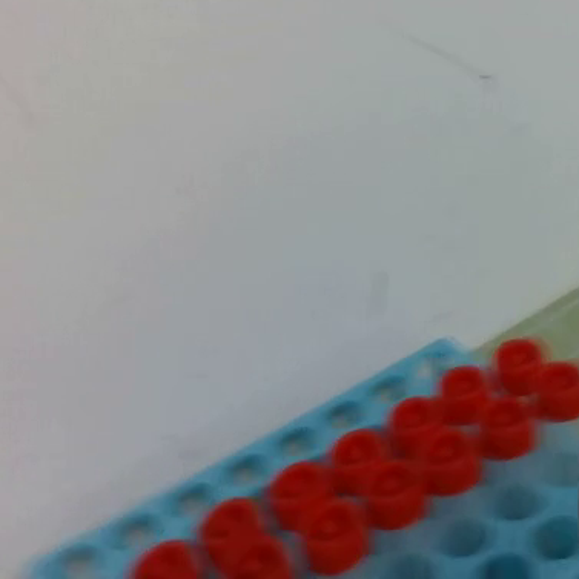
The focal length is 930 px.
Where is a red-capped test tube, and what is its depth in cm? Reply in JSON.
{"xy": [397, 490], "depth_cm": 43.0}
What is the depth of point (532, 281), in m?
0.691
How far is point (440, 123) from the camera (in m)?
0.599
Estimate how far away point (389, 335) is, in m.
0.627
